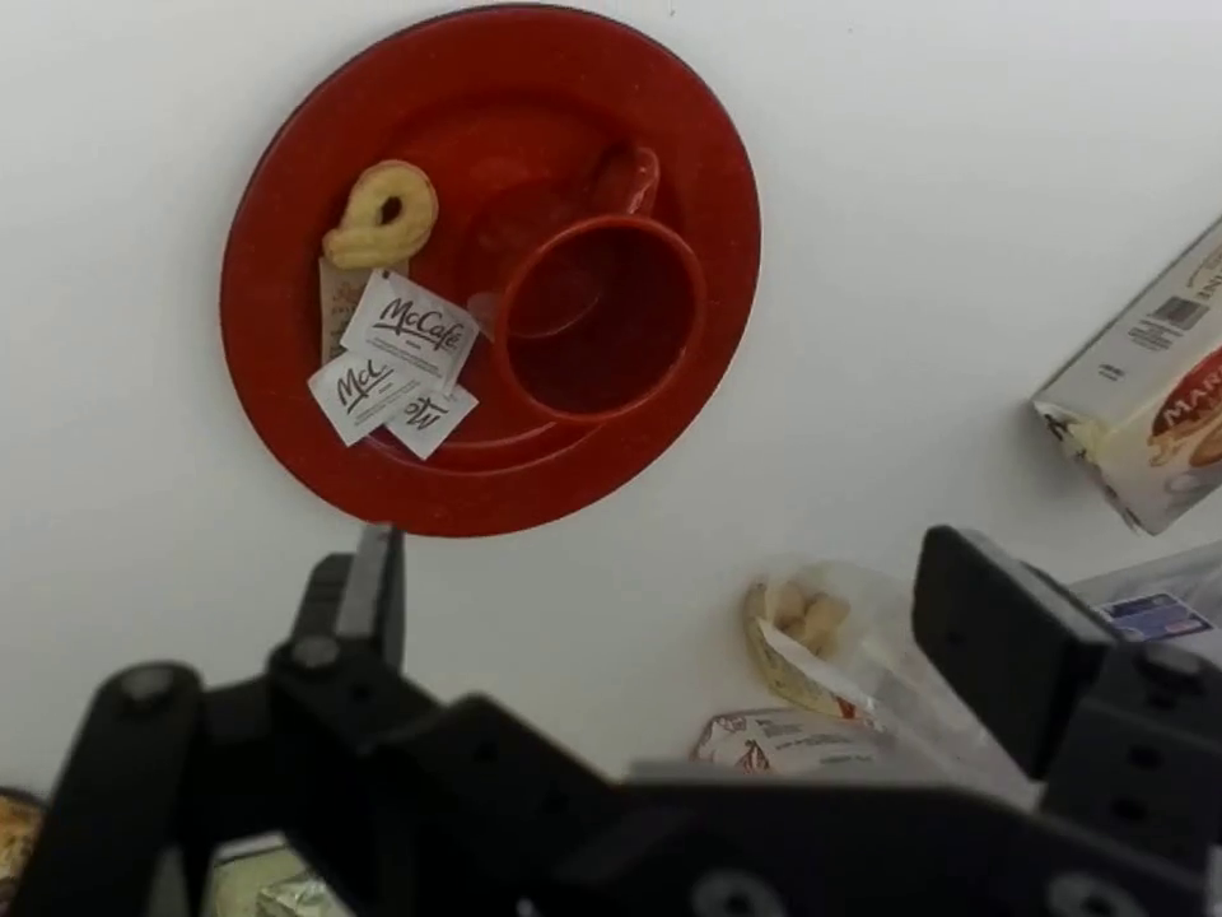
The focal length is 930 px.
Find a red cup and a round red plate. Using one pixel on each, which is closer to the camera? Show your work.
Red cup: at (676, 325), depth ≈ 40.7 cm
Round red plate: at (480, 504), depth ≈ 50.9 cm
Compare the depths: 40.7 < 50.9
Closer to the camera: red cup
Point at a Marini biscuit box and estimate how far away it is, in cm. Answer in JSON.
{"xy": [1209, 368], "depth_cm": 50.7}
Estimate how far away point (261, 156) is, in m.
0.399
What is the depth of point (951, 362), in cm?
55.4
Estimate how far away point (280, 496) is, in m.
0.484
